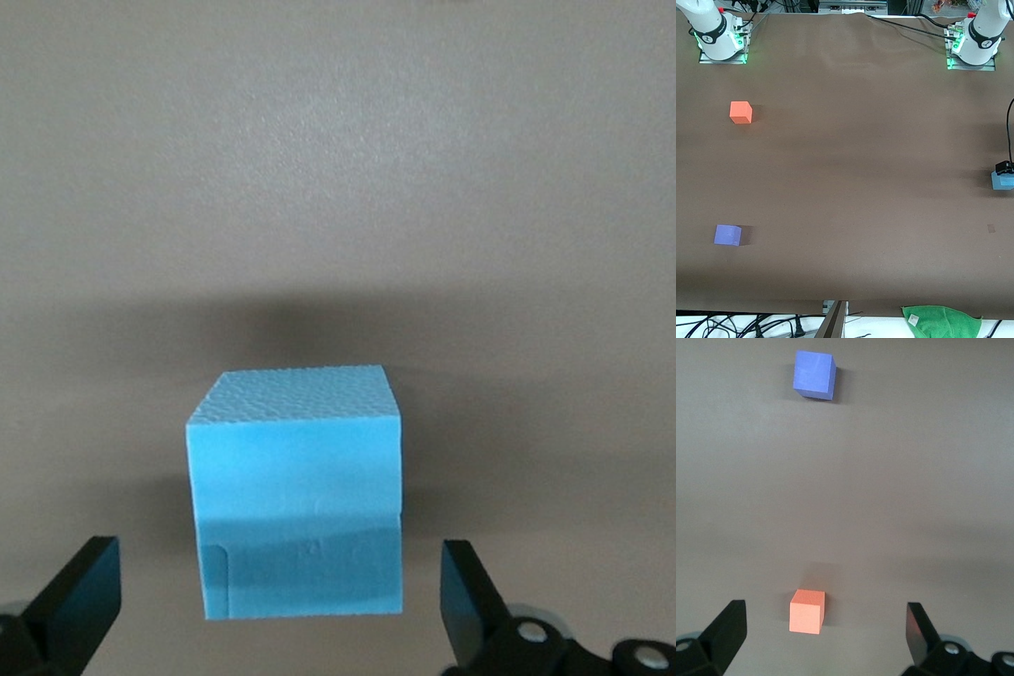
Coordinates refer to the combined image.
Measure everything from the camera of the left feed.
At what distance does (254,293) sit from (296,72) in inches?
2.98

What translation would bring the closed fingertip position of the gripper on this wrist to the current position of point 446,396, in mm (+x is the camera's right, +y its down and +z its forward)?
(58, -42, 45)

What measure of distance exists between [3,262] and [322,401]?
129mm

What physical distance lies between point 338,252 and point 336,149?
0.035 m

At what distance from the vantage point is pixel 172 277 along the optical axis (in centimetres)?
19.5

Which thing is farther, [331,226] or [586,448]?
[586,448]

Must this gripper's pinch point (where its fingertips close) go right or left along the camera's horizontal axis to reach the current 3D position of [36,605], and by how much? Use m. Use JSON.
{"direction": "left", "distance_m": 0.048}

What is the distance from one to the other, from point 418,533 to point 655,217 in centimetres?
14.7

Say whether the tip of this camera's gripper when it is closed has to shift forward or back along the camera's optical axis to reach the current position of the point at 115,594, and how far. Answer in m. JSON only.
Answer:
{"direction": "back", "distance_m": 0.018}

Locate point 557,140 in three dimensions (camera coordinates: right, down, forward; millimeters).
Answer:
(74, -67, 188)

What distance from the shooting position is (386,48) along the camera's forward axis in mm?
180

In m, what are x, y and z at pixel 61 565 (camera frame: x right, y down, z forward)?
(-0.115, 0.095, 0.220)

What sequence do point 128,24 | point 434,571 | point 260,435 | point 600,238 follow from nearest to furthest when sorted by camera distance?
point 260,435 → point 128,24 → point 600,238 → point 434,571

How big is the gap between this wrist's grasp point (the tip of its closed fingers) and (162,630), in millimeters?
106

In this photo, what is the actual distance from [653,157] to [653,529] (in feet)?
0.472

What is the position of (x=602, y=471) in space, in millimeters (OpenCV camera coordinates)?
(103, 52, 216)

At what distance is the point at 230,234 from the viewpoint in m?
0.192

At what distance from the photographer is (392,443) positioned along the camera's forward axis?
14.3 cm

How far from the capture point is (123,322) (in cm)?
19.8

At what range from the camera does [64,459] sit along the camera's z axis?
0.209 metres

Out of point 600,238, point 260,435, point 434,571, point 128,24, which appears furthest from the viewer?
point 434,571

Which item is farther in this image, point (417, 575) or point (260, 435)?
point (417, 575)

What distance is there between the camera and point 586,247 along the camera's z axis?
7.74 inches

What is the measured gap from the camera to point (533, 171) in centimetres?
19.0

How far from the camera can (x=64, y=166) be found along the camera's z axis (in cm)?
18.5

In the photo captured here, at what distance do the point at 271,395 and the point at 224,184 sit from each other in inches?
2.99

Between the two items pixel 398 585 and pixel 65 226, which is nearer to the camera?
pixel 398 585
